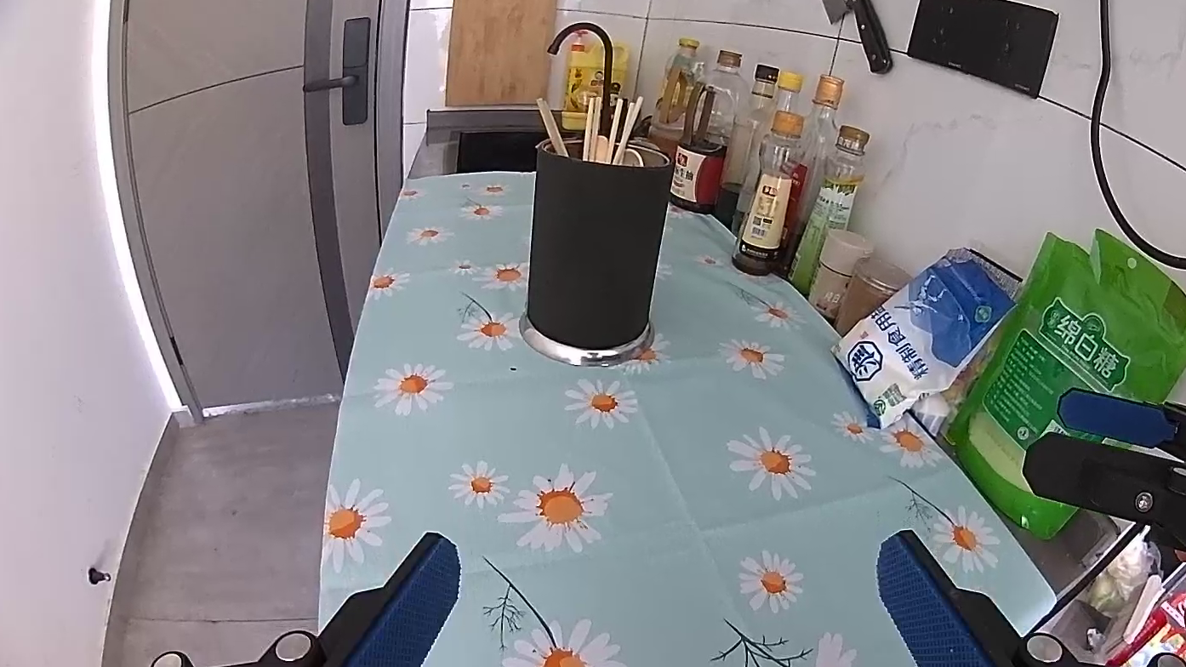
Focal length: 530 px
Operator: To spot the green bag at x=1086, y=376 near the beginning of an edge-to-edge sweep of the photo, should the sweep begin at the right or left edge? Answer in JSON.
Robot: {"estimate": "right"}
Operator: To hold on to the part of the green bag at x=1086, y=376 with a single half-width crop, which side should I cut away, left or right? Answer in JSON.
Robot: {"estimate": "left"}
